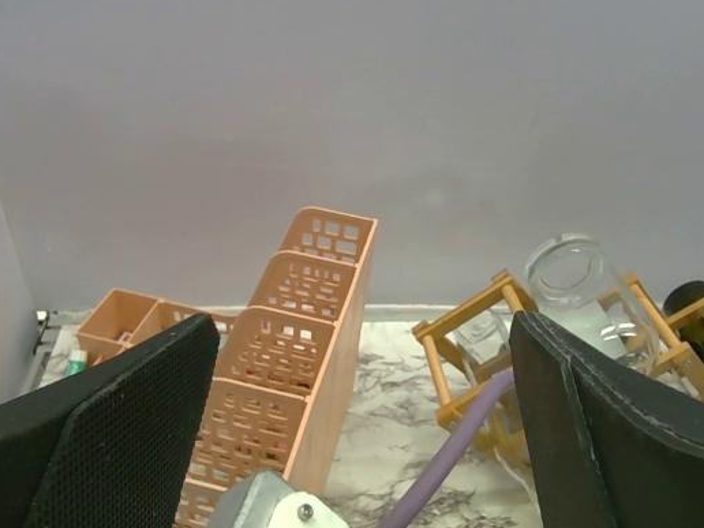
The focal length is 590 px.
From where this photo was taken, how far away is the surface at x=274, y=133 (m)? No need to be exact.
Around 0.73 m.
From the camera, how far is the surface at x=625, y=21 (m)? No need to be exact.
Around 0.67 m.
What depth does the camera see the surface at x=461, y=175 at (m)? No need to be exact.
Around 0.79 m.
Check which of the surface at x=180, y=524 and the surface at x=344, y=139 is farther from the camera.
The surface at x=344, y=139.
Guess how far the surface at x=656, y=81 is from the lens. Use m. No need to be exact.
Around 0.73 m.
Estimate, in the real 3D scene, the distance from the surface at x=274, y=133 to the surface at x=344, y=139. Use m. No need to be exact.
Around 0.09 m.
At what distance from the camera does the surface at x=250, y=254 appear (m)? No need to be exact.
Around 0.84 m.
